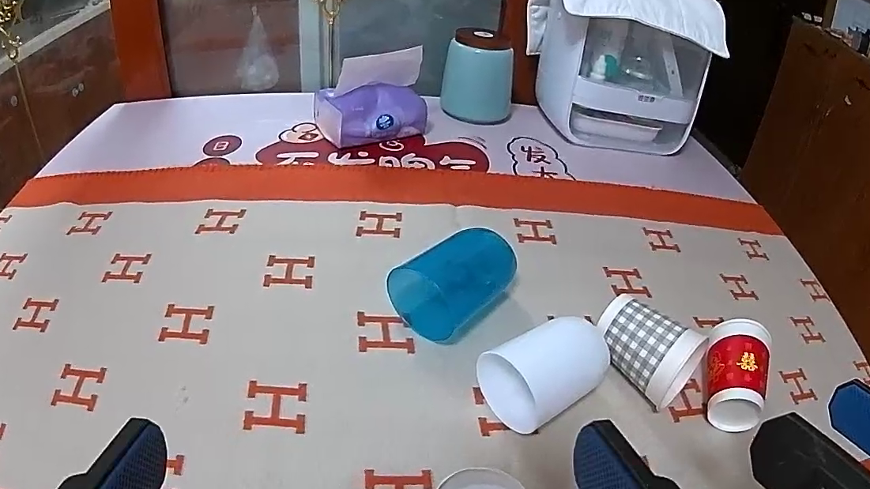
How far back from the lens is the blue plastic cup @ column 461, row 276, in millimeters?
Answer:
About 377 mm from the camera.
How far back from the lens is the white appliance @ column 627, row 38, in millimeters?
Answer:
About 569 mm from the camera.
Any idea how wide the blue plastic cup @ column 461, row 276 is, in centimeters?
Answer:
Something like 7.2 cm.
